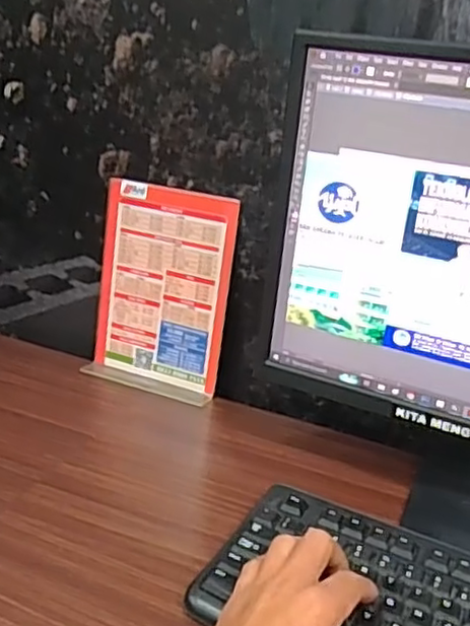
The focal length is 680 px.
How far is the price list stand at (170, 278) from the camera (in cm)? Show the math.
Edges: (177, 188), (146, 390)
Physical size ≈ 21.8 cm
Size in pixels = √((177 − 146)² + (390 − 188)²) = 204 px
Depth = focal length × physical size / size in pixels = 680 × 21.8 / 204 = 72.7 cm
